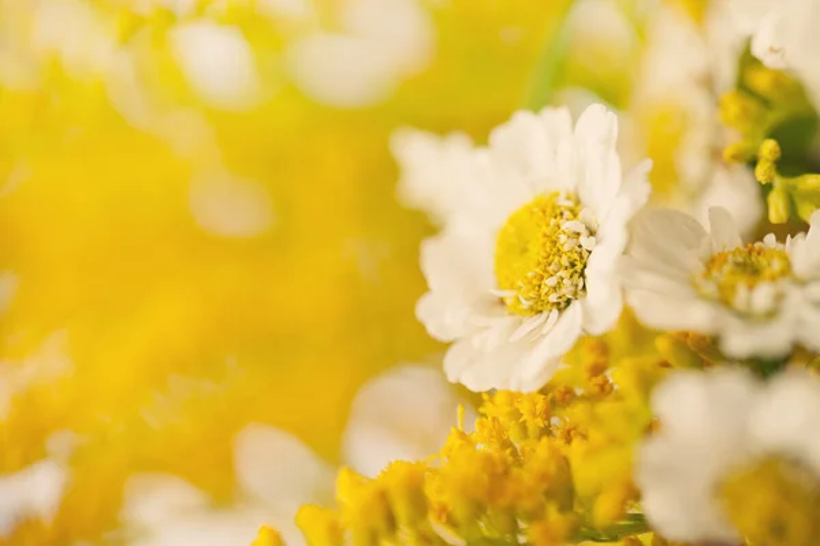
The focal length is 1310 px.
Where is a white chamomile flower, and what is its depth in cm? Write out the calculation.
Location: (522, 242)
Opposite edges: (481, 389), (561, 108)
Size in pixels = sqrt((561 - 481)^2 + (389 - 108)^2) = 292 px
Physical size: about 2.5 cm
Depth = focal length * physical size / size in pixels = 1310 * 2.5 / 292 = 11.2 cm
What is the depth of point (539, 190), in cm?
11.6
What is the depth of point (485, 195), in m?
0.120
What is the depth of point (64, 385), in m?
0.168
